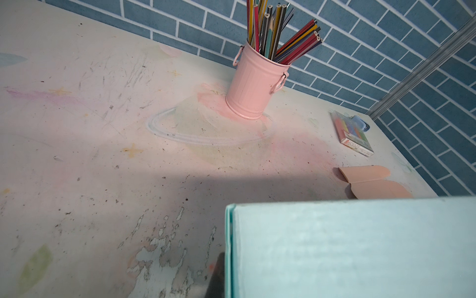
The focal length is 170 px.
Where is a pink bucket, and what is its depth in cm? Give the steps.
Pixel: (260, 75)
Edges: (236, 113), (266, 58)
Apparent size = sqrt((266 - 236)^2 + (113 - 58)^2) = 63 px
Actual size ≈ 11.6 cm
Distance = focal length * actual size / apparent size = 170 * 11.6 / 63 = 31.3 cm
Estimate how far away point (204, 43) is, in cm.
47.3
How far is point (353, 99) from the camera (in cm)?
69.8
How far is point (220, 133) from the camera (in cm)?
31.4
